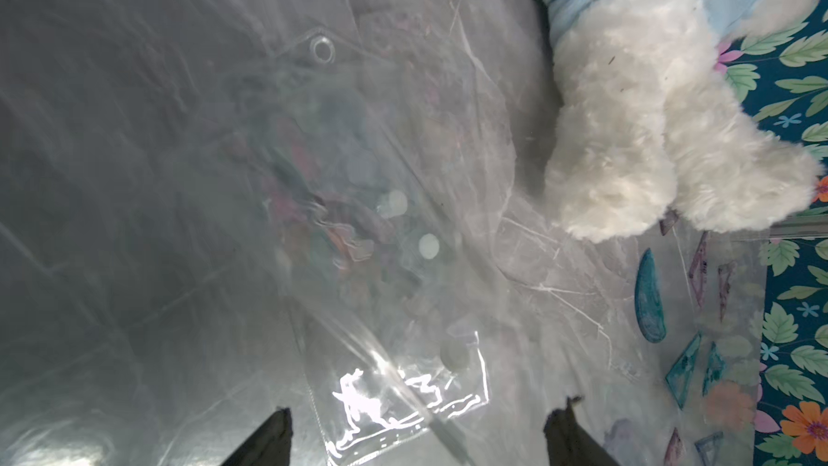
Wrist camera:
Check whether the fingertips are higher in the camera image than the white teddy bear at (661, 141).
no
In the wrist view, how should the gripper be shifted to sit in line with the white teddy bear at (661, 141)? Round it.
13 cm to the right, then 6 cm up
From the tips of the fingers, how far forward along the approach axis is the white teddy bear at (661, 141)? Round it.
12 cm
